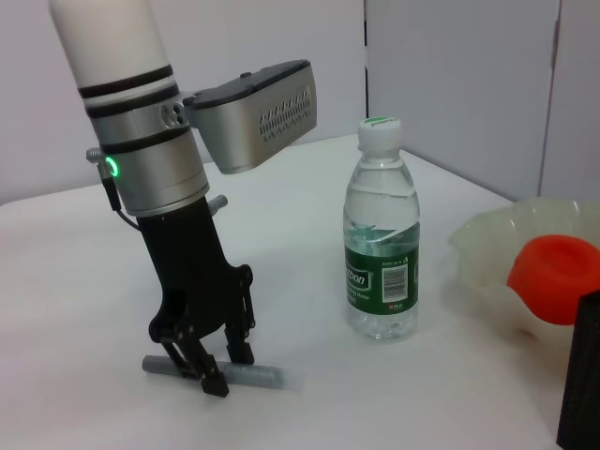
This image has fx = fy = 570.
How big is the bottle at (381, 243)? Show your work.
Physical size ≈ 18.0 cm
Endpoints: (381, 117), (381, 339)
Size in pixels = 339 - 117 = 222 px
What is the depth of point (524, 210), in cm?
55.0
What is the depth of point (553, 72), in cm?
60.1
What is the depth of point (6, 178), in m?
0.811
